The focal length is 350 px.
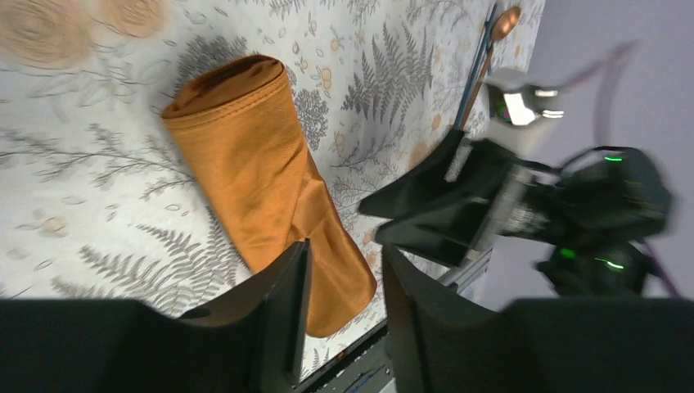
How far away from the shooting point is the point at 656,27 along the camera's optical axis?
0.575m

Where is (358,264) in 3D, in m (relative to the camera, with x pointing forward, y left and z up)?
(0.333, -0.009, -0.061)

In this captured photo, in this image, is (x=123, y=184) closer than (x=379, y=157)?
Yes

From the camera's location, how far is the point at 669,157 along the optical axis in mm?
601

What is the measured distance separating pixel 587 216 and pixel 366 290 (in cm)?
20.1

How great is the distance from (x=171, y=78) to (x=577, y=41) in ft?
2.380

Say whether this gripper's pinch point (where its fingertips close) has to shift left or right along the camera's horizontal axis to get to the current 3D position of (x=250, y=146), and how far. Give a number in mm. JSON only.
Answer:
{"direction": "left", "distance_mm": 58}

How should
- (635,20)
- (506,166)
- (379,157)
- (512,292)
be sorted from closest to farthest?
(506,166), (379,157), (635,20), (512,292)

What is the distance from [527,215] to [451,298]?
0.253m

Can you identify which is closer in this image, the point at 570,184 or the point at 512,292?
the point at 570,184

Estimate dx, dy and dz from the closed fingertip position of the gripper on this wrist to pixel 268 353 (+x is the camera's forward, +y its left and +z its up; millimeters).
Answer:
(-74, 15, -14)

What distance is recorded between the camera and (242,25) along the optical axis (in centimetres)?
21.8

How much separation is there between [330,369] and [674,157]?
0.666 meters

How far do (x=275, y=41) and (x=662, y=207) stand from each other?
0.304 meters

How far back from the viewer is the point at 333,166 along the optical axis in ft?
1.058

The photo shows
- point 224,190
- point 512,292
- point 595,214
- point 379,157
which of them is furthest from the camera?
point 512,292

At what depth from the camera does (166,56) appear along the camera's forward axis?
0.623 feet

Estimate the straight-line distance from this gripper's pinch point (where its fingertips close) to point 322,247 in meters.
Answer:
0.165

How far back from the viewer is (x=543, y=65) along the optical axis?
27.20 inches

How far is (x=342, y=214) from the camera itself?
14.03 inches

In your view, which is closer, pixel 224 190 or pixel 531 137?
pixel 224 190

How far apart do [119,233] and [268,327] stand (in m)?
0.168

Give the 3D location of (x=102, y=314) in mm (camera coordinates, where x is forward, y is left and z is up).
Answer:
(34, 24, -11)

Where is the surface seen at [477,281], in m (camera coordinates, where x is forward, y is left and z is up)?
(0.853, -0.313, -0.197)

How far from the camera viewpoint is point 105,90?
0.174 metres

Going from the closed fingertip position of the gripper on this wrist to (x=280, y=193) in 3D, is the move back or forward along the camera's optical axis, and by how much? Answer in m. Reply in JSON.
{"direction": "forward", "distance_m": 0.099}

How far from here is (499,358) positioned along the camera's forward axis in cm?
4.0
